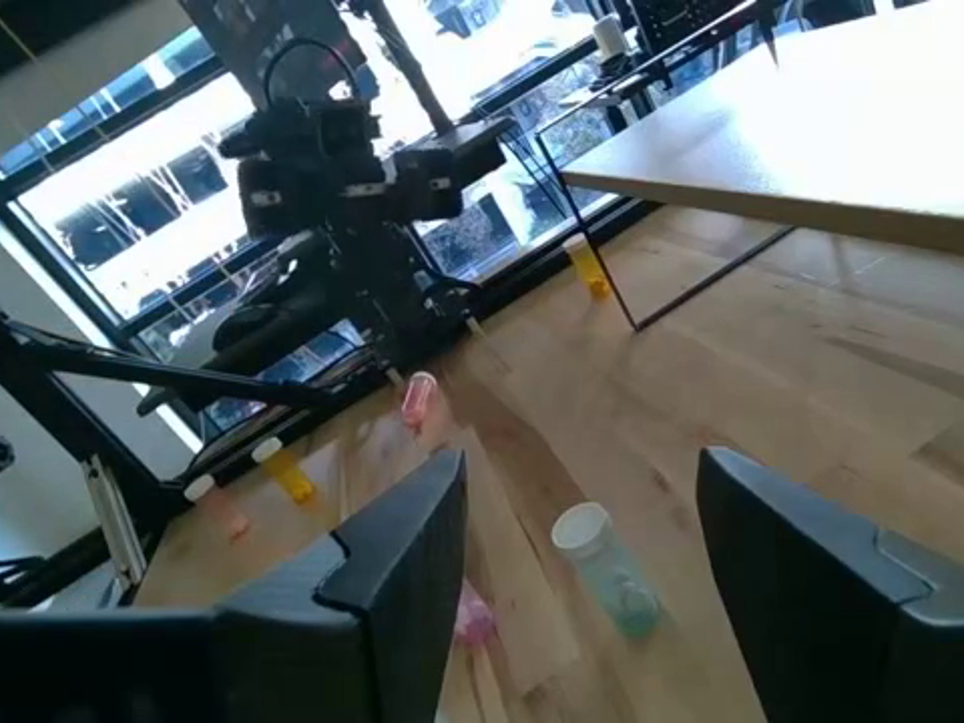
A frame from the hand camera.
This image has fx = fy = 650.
Teleop here, how wide is the white cap at (583, 525) so I can set the jaws in millimeters? 26
How far from the camera would you say the white cap at (583, 525) is in millimeters? 285
